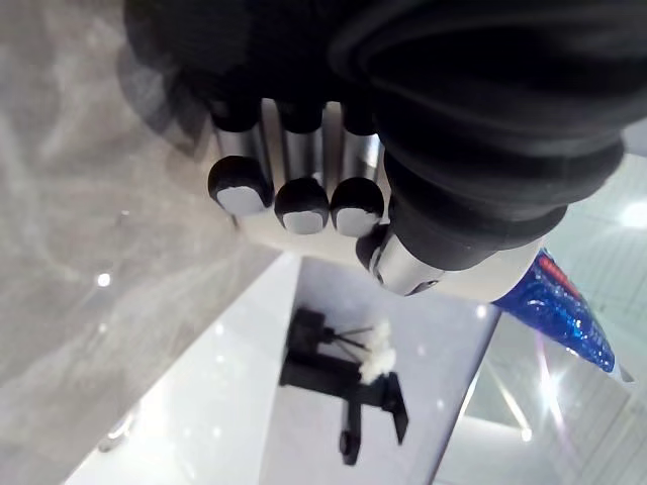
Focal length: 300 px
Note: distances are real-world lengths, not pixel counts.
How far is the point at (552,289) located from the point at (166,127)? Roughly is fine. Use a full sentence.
A string stretched from the point at (552,289) to the point at (166,127) would measure 0.19 m.
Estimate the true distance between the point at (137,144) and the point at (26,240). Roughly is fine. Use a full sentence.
The actual distance between the point at (137,144) and the point at (26,240) is close to 0.04 m.
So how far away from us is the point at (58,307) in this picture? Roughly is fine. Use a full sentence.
In camera coordinates, the point at (58,307) has a depth of 0.08 m.
